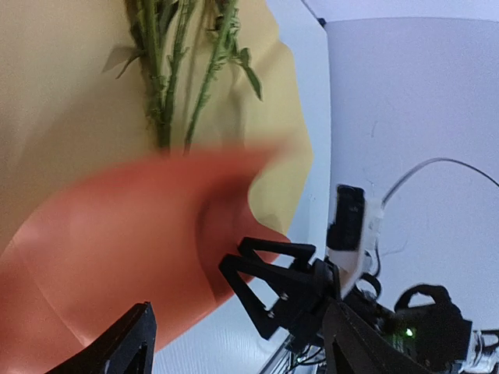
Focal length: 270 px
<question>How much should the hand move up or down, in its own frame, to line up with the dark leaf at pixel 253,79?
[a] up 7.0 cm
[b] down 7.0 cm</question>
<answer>[a]</answer>
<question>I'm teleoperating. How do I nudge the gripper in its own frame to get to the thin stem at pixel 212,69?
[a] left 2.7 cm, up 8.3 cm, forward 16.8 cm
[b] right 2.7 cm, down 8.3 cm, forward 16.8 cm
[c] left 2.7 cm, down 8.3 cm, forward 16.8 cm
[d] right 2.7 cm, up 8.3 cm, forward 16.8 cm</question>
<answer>[a]</answer>
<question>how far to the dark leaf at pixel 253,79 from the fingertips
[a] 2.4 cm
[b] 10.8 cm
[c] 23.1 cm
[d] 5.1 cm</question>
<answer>[c]</answer>
